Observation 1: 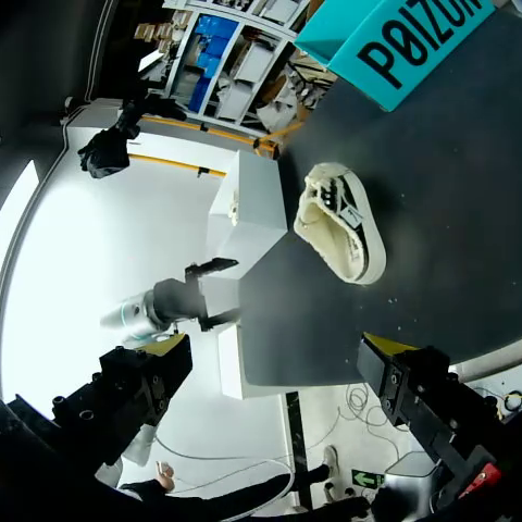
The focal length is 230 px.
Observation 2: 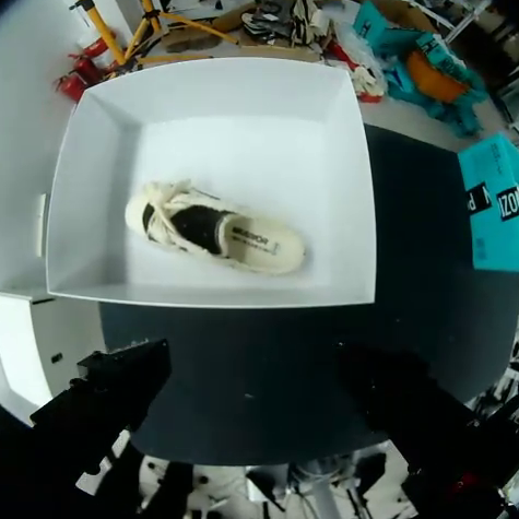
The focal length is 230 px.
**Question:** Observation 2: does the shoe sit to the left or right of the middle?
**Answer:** left

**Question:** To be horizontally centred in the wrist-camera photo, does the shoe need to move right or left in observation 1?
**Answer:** left

